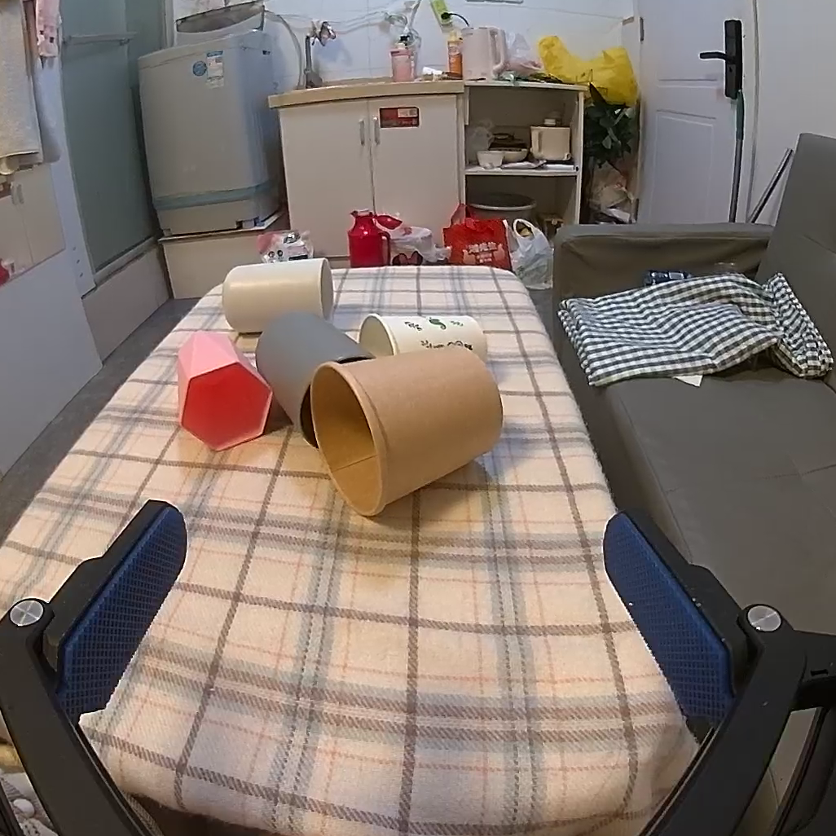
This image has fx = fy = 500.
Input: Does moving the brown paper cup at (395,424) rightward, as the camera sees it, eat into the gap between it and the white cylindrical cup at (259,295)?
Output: No
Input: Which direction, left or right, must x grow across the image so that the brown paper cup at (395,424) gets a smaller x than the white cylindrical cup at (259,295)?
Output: Left
